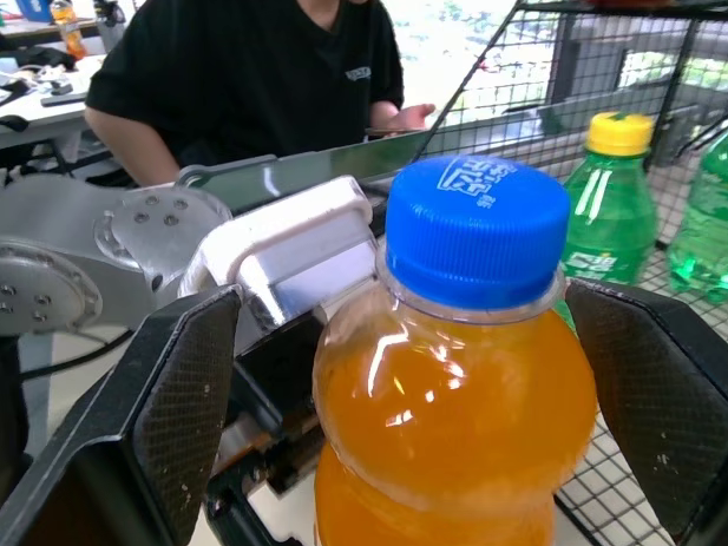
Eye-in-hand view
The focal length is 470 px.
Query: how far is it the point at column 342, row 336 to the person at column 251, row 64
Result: ~79.7 cm
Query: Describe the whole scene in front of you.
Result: A bottle of orange drink with a blue cap fills the foreground, and green bottles stand on a black wire mesh rack to the right. Behind it, someone in a black T-shirt sits near a bright window. On the left there are metal robot-like parts and a cluttered table farther back.
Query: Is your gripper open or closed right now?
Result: My gripper is partly open, with its two dark padded fingers on either side of a bottle.
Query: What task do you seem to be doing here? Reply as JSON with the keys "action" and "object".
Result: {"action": "handling a drink near a wire rack", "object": "bottle of orange liquid with a blue cap"}
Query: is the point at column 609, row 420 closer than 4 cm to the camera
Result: No
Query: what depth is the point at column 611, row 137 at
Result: I'd say 23.3 cm.
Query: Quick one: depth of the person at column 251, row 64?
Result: Looks like 77.6 cm.
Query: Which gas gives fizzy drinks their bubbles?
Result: Carbon dioxide
